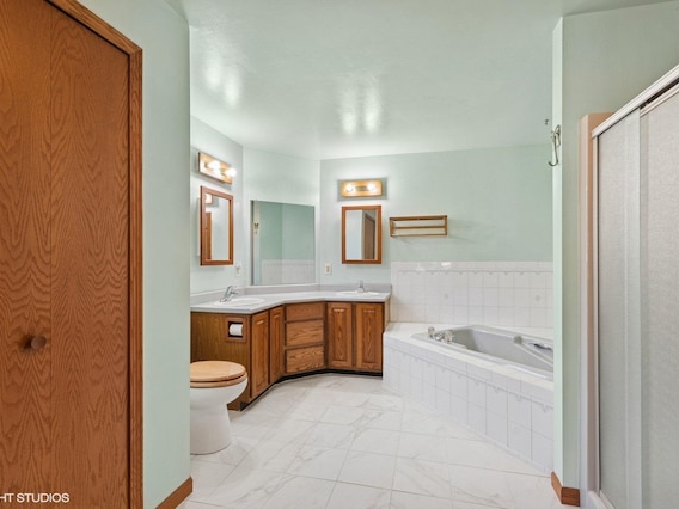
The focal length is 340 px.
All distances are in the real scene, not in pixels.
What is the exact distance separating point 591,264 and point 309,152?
290 cm

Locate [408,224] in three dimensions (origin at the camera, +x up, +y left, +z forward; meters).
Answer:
(0.33, -0.76, 3.65)

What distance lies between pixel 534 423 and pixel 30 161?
2.52 m

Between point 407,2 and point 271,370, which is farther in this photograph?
point 271,370

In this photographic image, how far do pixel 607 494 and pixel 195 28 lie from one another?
9.43 ft

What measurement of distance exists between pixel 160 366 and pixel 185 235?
62cm

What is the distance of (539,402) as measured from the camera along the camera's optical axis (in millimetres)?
1847

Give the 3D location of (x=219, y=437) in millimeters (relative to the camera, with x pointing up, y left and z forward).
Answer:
(-1119, 728, 2077)

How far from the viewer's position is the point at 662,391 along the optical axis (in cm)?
105

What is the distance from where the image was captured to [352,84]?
2.25 metres

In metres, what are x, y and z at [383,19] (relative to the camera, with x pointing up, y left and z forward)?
(1.14, -0.22, 1.63)

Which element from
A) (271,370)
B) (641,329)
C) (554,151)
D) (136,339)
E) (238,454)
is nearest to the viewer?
(641,329)

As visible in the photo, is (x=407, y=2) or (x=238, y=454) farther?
(x=238, y=454)

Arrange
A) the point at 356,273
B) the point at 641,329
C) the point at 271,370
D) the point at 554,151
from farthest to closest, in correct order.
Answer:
the point at 356,273 → the point at 271,370 → the point at 554,151 → the point at 641,329

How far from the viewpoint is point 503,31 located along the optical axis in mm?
1687

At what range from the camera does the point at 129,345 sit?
1386 mm

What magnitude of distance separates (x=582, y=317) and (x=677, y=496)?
0.70 metres

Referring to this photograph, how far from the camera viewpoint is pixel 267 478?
5.86ft

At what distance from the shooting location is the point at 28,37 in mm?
1037

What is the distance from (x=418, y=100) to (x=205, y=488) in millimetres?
2746

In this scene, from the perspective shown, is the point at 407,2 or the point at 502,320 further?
the point at 502,320

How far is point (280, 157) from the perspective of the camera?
12.3 feet

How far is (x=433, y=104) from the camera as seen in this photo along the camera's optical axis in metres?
2.51
